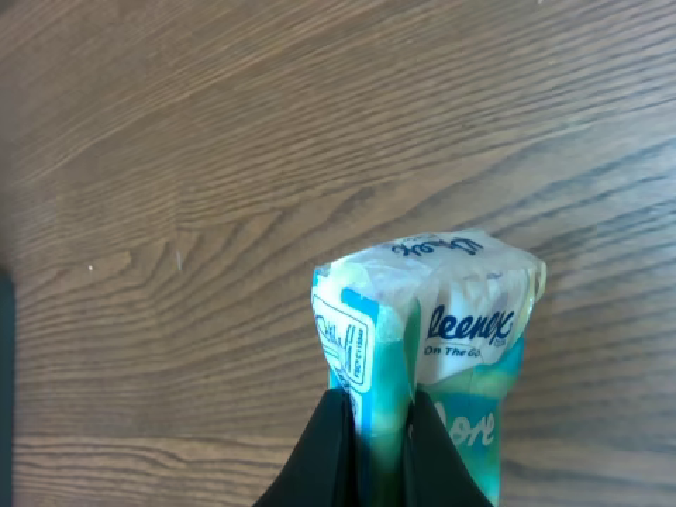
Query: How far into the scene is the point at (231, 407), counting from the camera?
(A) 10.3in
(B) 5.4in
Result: A
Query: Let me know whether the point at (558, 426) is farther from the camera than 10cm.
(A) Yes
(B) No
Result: A
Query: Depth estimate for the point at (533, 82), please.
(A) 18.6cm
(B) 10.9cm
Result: A
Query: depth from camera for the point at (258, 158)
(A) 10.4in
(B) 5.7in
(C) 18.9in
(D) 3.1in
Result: A
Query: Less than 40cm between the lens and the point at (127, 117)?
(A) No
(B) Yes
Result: B
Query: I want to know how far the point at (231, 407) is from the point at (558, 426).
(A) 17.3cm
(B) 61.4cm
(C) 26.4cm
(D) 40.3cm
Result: A
